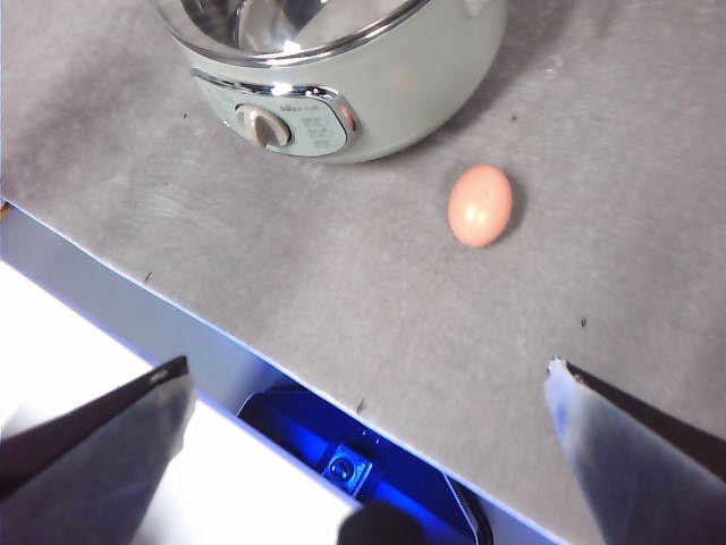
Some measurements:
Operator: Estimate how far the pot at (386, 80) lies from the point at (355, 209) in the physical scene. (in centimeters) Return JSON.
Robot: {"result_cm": 11.9}
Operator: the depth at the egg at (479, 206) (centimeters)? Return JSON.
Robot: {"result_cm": 34.7}
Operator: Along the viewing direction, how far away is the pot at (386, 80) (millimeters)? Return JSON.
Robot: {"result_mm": 317}
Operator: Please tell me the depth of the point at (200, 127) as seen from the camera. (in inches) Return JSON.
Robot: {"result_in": 18.7}
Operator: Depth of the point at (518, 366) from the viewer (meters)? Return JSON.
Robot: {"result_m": 0.345}
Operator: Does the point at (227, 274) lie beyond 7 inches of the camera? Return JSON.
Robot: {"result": true}
